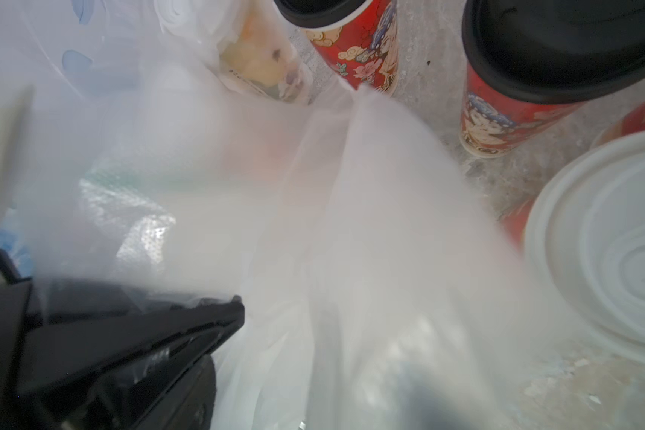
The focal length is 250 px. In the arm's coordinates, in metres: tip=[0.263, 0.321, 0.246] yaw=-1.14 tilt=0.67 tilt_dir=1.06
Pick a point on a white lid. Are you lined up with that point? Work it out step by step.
White lid: at (605, 245)
Where the gripper would land if lowered vertically: (392, 283)
Error right in the picture ~ 0.105 m
Error up in the picture ~ 0.045 m
Picture right, in the arm's axes = (cos(yaw), sin(yaw)) = (cos(-1.14), sin(-1.14)) = (0.418, -0.909)
Picture up, in the arm's axes = (-sin(yaw), cos(yaw)) = (0.909, 0.418)
Move = error right * picture right + error up * picture up = 0.105 * (0.418, -0.909) + 0.045 * (0.909, 0.418) = (0.085, -0.077) m
New position = tip + move = (0.263, 0.321) + (0.085, -0.077) = (0.348, 0.244) m
Distance to move = sqrt(0.085**2 + (-0.077)**2) = 0.115 m
Lined up (within 0.02 m)? 0.115 >= 0.02, so no
